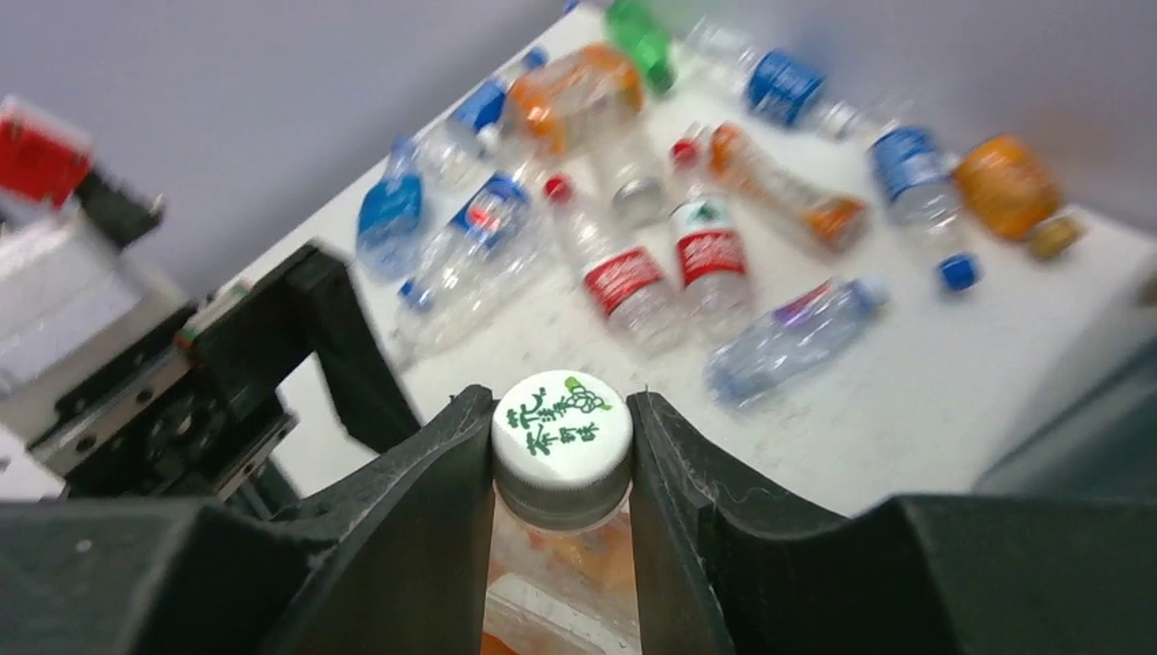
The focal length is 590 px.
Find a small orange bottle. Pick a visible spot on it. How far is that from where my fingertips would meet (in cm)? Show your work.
Where the fingertips would meet: at (562, 399), depth: about 14.9 cm
Small orange bottle: at (1010, 191), depth: about 52.9 cm
Ahead = object depth - fingertip depth = 52.9 - 14.9 = 38.0 cm
Right of the fingertips: about 39.7 cm
Down from the fingertips: about -14.0 cm
Straight-line distance = sqrt(ahead^2 + right^2 + down^2) = sqrt(38.0^2 + 39.7^2 + (-14.0)^2) = 56.7 cm
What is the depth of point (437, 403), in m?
0.579
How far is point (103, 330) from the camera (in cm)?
16.0
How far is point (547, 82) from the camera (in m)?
0.694
